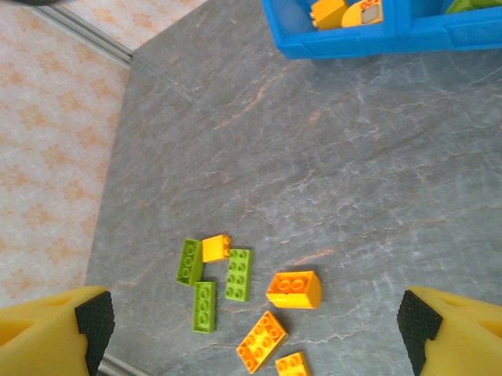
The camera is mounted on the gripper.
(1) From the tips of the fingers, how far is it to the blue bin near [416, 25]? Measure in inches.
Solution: I'd put it at 11.7 in.
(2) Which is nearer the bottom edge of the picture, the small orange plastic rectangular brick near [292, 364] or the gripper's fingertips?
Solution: The small orange plastic rectangular brick near [292, 364] is closer to the bottom edge than the gripper's fingertips.
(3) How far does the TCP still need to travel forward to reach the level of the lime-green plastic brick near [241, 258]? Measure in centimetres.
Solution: 24.3 cm along the approach axis.
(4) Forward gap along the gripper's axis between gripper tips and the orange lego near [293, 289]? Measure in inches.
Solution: The orange lego near [293, 289] is 6.7 in ahead.
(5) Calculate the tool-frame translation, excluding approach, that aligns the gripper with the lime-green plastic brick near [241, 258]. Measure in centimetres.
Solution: It's 1.7 cm to the left and 18.2 cm down.
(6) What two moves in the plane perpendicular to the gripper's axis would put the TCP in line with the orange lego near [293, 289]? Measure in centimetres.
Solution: The sideways and vertical offset from the gripper's axis to the orange lego near [293, 289] is 4.0 cm to the right and 16.3 cm down.
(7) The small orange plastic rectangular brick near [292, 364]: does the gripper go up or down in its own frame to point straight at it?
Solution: Go down.
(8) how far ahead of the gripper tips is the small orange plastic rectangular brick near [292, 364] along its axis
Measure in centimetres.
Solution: That'd be 13.5 cm.
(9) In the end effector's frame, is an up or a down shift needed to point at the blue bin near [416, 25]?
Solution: In gripper coordinates, the vertical direction toward the blue bin near [416, 25] is up.
